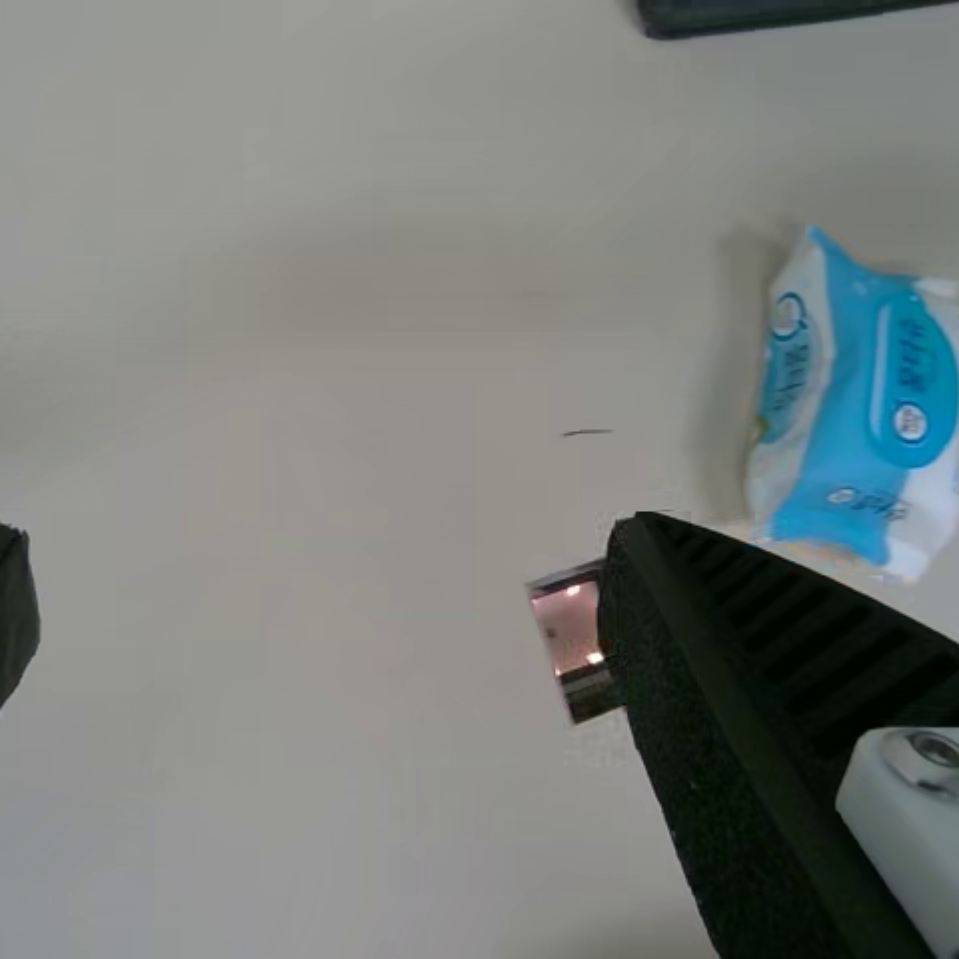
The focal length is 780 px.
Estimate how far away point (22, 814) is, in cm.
27.7
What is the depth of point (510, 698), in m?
0.32
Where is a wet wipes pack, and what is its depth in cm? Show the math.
Pixel: (862, 404)
Edges: (844, 554), (883, 275)
Size in pixels = sqrt((883 - 844)^2 + (554 - 275)^2) = 282 px
Real size ≈ 12.3 cm
Distance = focal length * real size / size in pixels = 780 * 12.3 / 282 = 34.0 cm
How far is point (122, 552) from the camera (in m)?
0.30
